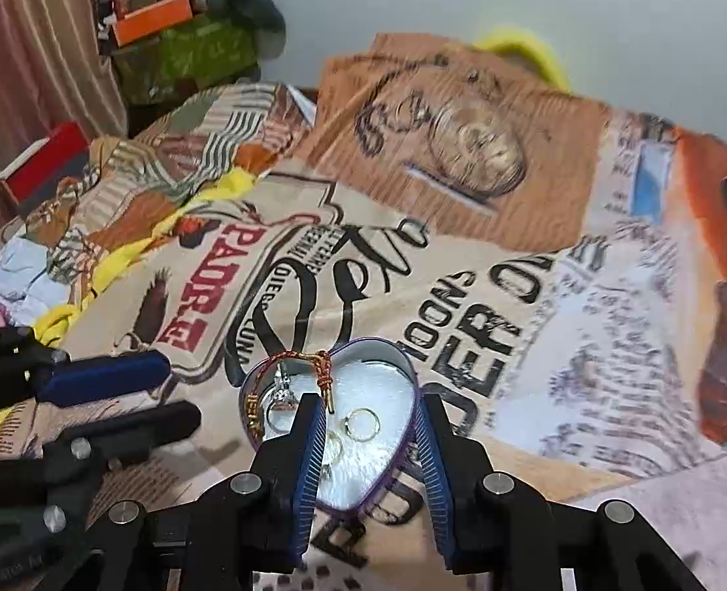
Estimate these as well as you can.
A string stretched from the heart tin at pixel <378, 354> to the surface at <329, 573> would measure 5.0 inches.
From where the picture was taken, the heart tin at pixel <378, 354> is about 9.2 inches away.
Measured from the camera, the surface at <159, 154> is 31.7 inches away.
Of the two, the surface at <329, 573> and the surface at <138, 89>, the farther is the surface at <138, 89>.
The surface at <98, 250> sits 22.5 inches from the camera.
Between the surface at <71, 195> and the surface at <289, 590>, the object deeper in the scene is the surface at <71, 195>.
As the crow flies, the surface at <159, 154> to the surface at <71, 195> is 9.0 inches.
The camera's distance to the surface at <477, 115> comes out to 18.2 inches.
